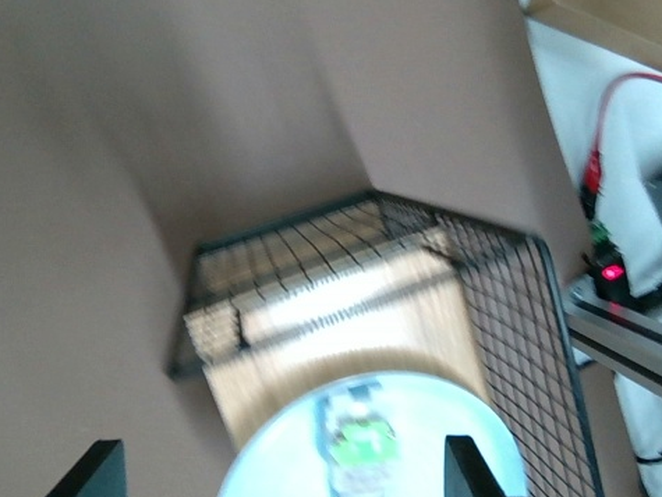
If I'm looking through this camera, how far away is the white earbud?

not in this picture

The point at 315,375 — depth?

30.5 centimeters

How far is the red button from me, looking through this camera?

28.7 centimeters

